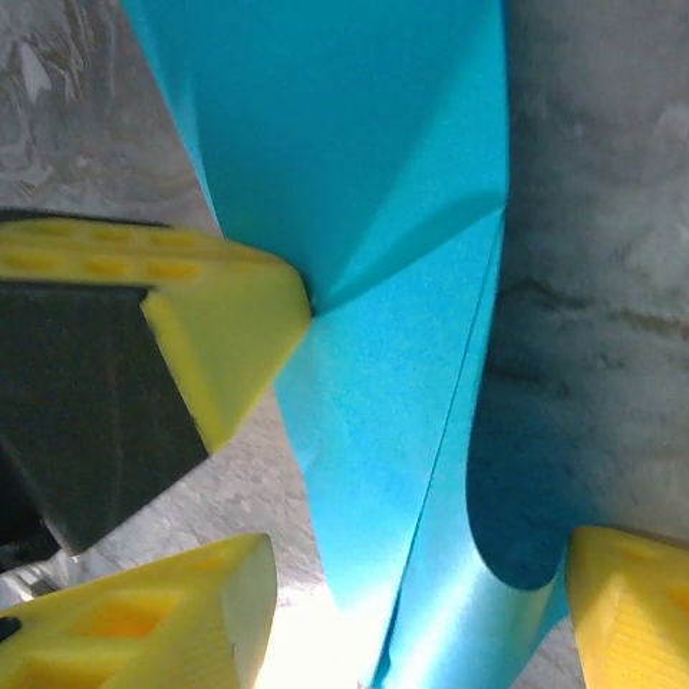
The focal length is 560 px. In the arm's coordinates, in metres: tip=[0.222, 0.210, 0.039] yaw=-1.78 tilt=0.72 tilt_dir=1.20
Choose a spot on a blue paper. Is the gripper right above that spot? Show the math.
Blue paper: pixel (342, 125)
Spot straight below the gripper: (505, 488)
Error right in the picture ≈ -0.036 m
Error up in the picture ≈ 0.069 m
Picture right, in the arm's axes = (cos(yaw), sin(yaw)) = (cos(-1.78), sin(-1.78)) = (-0.208, -0.978)
Picture up, in the arm's axes = (-sin(yaw), cos(yaw)) = (0.978, -0.208)
Move = error right · picture right + error up · picture up = -0.036 · (-0.208, -0.978) + 0.069 · (0.978, -0.208) = (0.075, 0.021) m
Goal = tip + move = (0.222, 0.210) + (0.075, 0.021) = (0.297, 0.231) m
Distance to move = √(0.075² + 0.021²) = 0.078 m
Lined up (within 0.02 m)? 0.078 ≥ 0.02, so no
